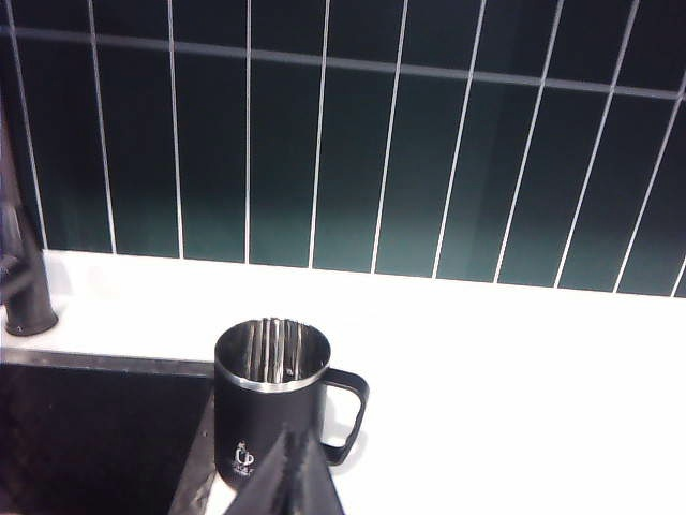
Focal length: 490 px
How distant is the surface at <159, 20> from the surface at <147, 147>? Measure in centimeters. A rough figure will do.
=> roughly 13 centimeters
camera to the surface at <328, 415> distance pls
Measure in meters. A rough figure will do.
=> roughly 0.45 meters
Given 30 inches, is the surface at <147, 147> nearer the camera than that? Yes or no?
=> yes
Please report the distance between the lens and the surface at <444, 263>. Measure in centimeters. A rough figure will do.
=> roughly 60 centimeters
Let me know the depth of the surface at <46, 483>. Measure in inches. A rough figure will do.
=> roughly 14 inches
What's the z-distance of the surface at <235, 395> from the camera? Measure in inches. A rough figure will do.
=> roughly 13 inches
